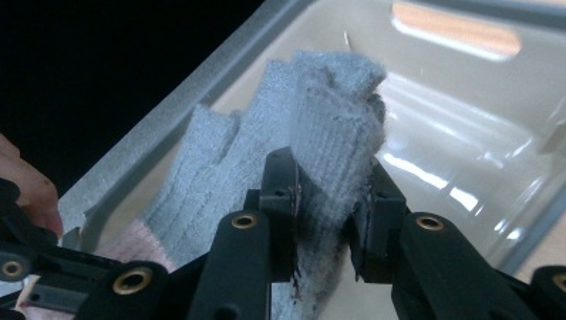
the spot at [502, 167] depth from viewpoint:
19.4 cm
the spot at [273, 113] depth from viewpoint:
12.1 cm
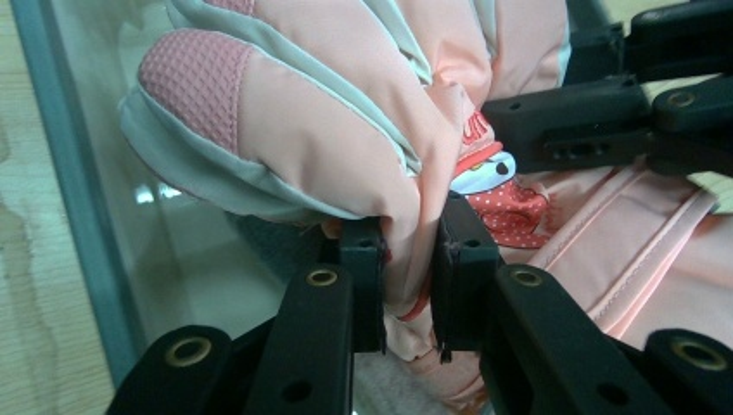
the spot at [412, 242] depth from viewpoint:
8.7 cm
the spot at [61, 260] depth from viewpoint:
13.1 cm
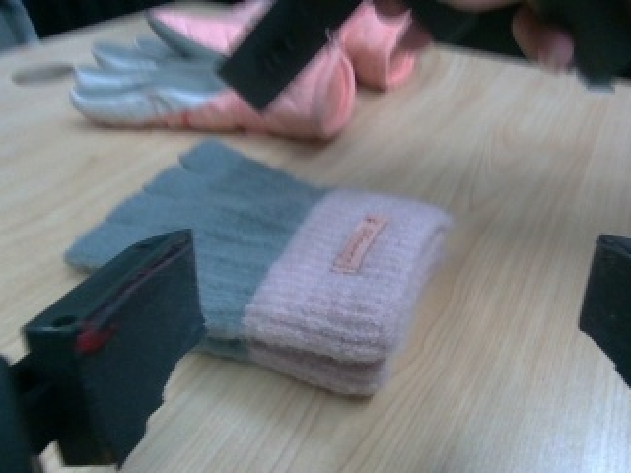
the spot at [426, 58] depth from viewpoint:
39.7 cm
the spot at [448, 190] depth from viewpoint:
24.0 cm
